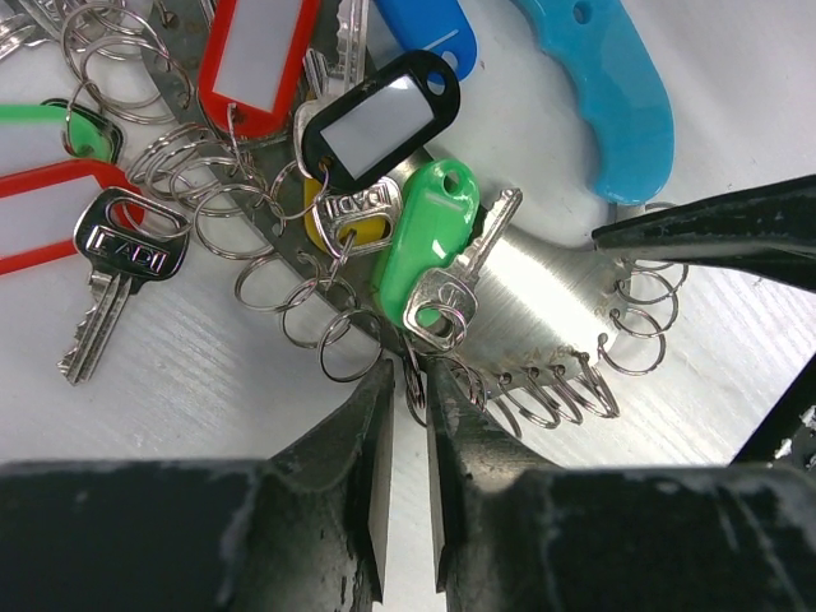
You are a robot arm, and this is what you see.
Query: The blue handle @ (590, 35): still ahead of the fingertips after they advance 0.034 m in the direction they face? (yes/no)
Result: yes
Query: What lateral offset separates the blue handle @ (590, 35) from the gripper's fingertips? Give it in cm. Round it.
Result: 5 cm right
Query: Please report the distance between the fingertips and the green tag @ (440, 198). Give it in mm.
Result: 51 mm
